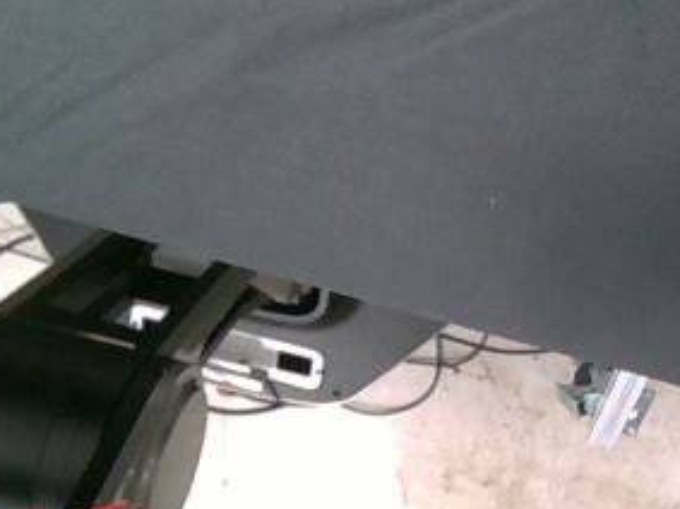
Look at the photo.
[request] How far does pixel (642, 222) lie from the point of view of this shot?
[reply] Somewhere near 21 centimeters.
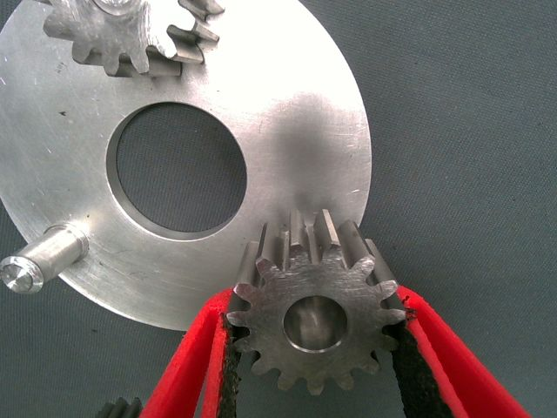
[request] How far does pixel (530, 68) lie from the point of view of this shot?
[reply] Somewhere near 11 centimeters.
